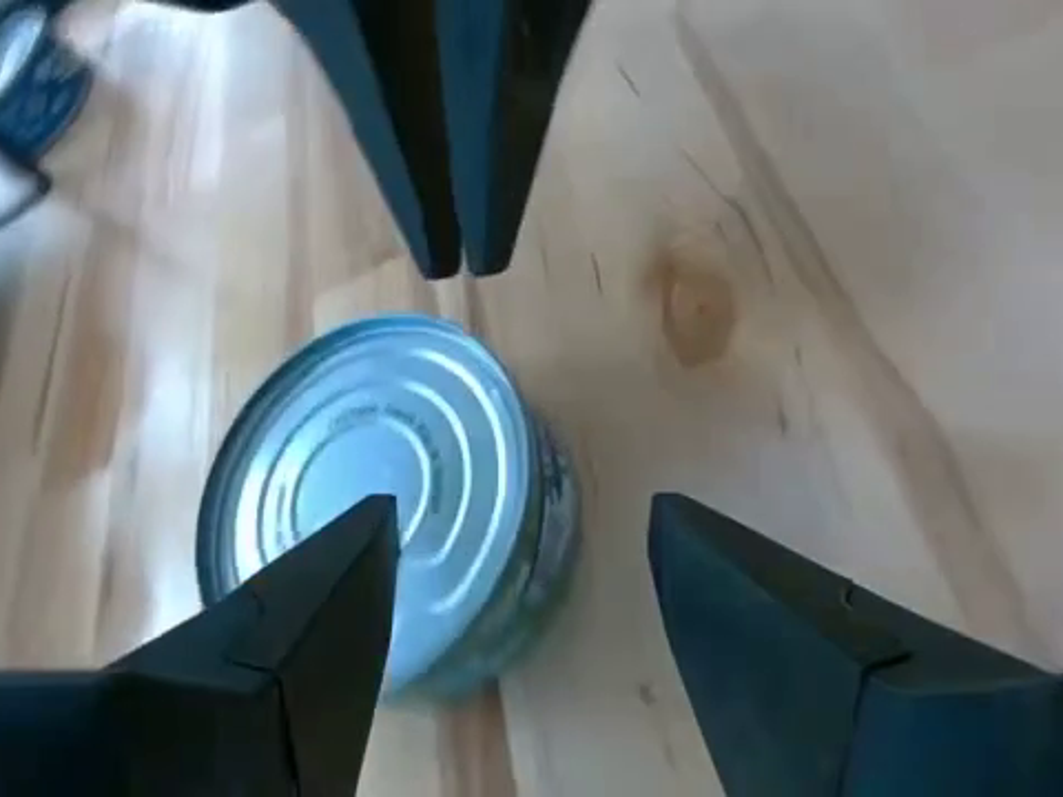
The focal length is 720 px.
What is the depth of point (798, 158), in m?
0.170
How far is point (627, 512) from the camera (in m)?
0.155
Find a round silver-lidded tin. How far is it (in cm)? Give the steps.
Pixel: (390, 417)
Edges: (240, 415), (563, 586)
Size in the image = sqrt((563 - 240)**2 + (586 - 415)**2) = 365 px
Actual size ~ 8.6 cm
Distance from the camera = focal length * actual size / size in the image = 720 * 8.6 / 365 = 17.0 cm
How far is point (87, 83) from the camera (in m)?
0.390
